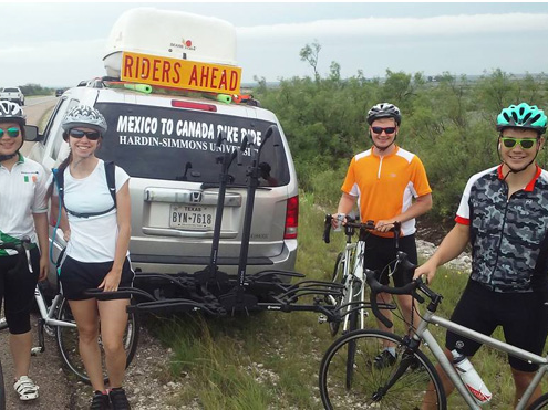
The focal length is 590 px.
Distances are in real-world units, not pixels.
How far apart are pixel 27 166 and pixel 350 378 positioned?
254 cm

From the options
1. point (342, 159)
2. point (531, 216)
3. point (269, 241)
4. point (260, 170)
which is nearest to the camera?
point (531, 216)

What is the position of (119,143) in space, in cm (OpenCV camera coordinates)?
(-116, -47, 438)

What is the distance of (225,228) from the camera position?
15.0 feet

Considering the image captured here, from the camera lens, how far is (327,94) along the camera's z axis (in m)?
17.2

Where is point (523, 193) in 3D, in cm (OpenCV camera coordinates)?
(128, -6, 310)

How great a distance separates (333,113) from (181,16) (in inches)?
418

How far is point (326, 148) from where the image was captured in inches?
646

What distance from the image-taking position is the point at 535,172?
3.13m

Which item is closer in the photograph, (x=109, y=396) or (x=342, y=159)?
(x=109, y=396)

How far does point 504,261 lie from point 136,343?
8.34ft

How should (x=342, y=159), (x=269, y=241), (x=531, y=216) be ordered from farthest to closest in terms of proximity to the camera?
1. (x=342, y=159)
2. (x=269, y=241)
3. (x=531, y=216)

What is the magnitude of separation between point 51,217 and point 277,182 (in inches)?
70.0

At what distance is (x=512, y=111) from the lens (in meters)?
3.09

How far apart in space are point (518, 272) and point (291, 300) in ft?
5.25

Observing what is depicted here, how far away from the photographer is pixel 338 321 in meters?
4.07

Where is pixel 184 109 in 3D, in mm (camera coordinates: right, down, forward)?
(-719, -763, 4704)

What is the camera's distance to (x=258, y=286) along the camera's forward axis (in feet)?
14.4

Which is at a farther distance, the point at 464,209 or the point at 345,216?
the point at 345,216

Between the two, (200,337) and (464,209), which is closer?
(464,209)

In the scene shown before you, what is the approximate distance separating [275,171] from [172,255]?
42.6 inches

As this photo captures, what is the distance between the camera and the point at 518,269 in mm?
3139

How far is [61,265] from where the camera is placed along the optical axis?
3442mm
